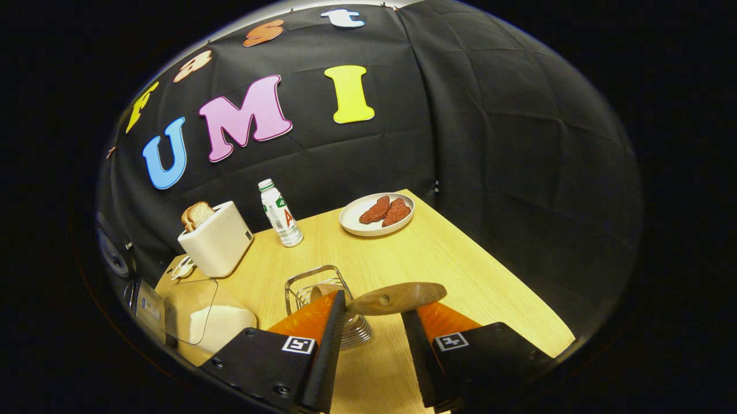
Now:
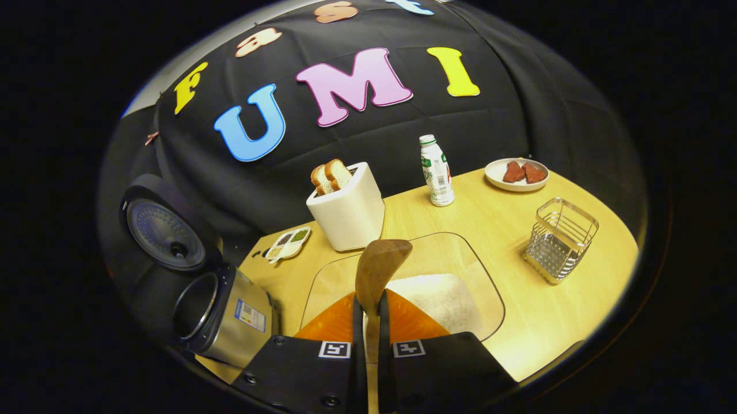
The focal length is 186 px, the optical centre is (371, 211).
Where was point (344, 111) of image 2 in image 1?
[229, 147]
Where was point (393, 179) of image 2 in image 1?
hidden
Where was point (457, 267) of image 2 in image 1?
[266, 304]
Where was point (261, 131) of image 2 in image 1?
[170, 163]
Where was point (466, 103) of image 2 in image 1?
[354, 130]
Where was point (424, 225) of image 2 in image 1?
[267, 263]
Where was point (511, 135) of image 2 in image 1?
[408, 161]
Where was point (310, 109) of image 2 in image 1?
[205, 144]
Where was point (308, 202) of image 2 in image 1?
[178, 238]
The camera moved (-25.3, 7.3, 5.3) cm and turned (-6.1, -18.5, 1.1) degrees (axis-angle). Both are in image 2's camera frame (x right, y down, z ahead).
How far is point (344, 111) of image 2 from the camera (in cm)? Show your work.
In image 1: (229, 147)
Lens distortion: too large to triangulate
Estimated depth ≈ 55.6 cm
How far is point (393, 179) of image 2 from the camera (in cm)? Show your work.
In image 1: hidden, so can't triangulate
Estimated depth ≈ 69.5 cm
